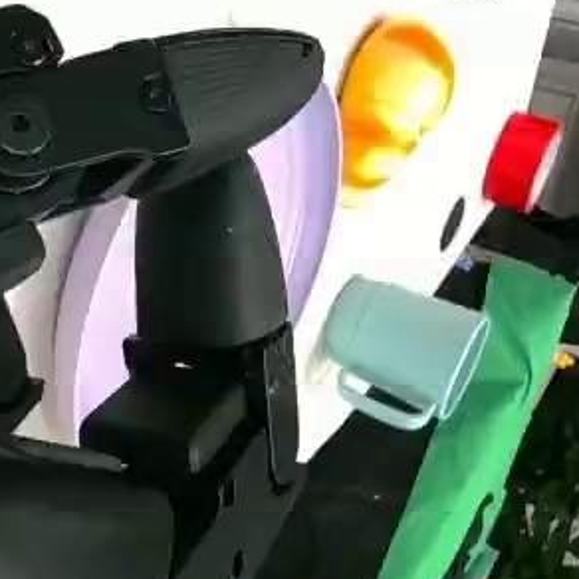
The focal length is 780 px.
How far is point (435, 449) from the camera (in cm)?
101.3
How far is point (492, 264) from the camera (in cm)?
119.4
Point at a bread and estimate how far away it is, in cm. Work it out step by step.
Location: (393, 94)
Opposite edges: (396, 16), (396, 171)
Span in the image = 171 - 16 = 155 px
Physical span ~ 8.1 cm
Distance from the camera = focal length * physical span / span in the image = 780 * 8.1 / 155 = 40.8 cm
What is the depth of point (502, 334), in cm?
112.2
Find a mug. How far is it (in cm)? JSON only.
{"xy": [401, 353], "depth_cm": 52.9}
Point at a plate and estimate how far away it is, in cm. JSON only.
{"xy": [314, 231], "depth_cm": 40.6}
